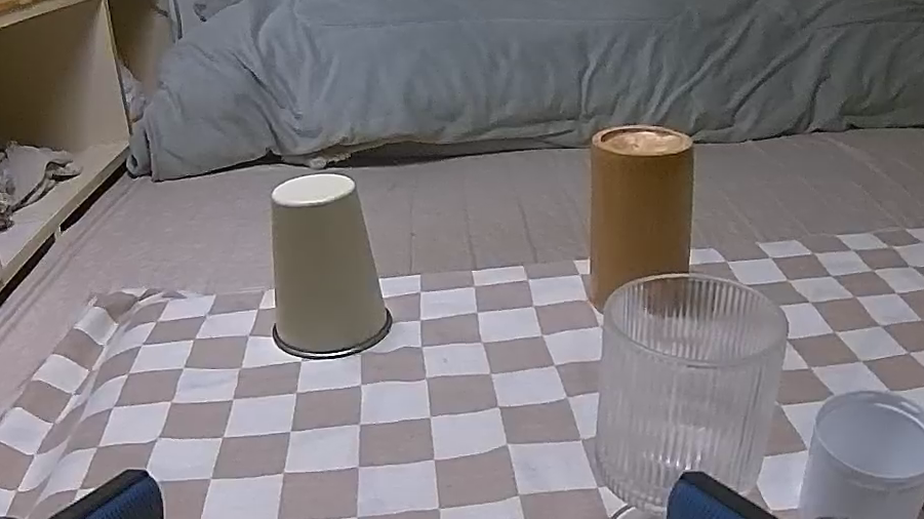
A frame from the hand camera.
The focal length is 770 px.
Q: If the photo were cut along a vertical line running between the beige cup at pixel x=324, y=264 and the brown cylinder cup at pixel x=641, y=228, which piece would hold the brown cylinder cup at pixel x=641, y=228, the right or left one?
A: Right.
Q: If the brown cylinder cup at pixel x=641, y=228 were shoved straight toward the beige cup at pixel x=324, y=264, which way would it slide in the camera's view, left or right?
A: Left.
